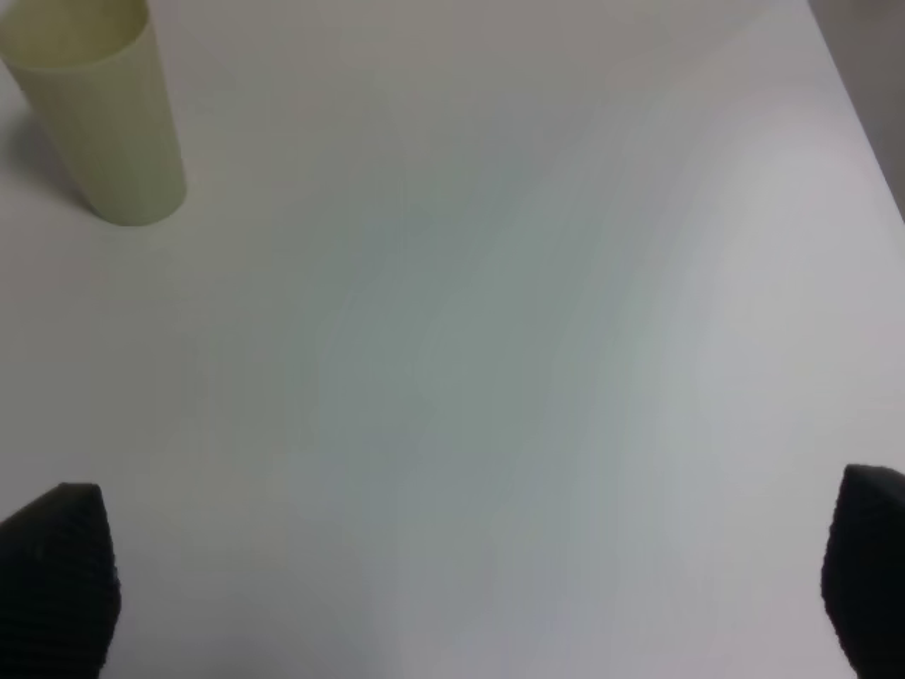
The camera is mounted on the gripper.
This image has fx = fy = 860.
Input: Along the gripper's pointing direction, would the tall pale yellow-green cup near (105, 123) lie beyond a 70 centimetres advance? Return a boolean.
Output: False
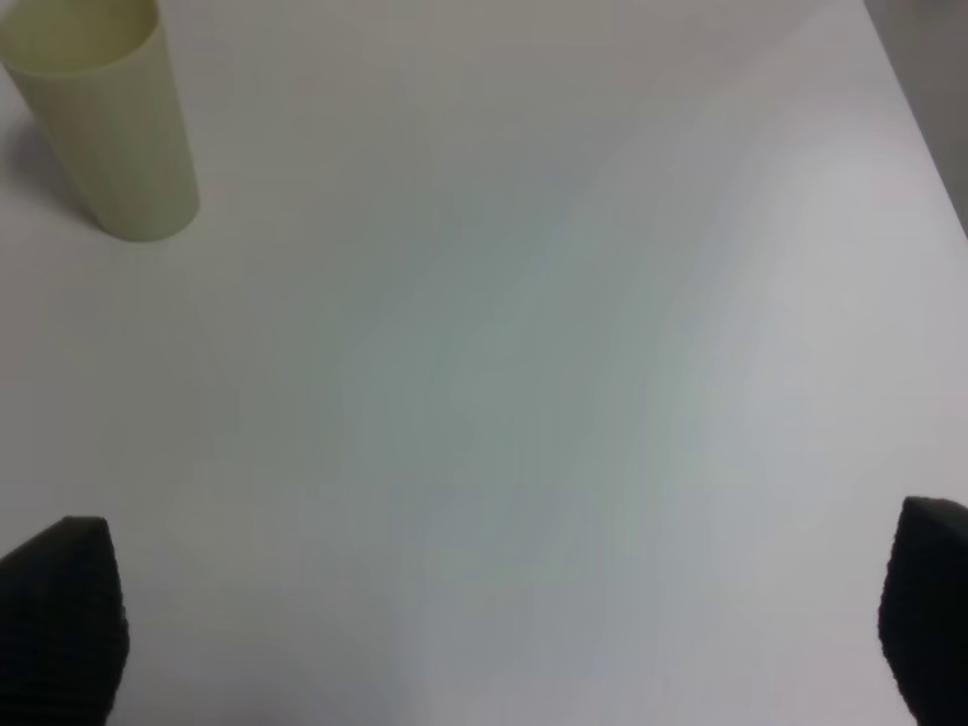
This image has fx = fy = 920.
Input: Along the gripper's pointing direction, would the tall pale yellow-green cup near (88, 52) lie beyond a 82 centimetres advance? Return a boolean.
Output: False
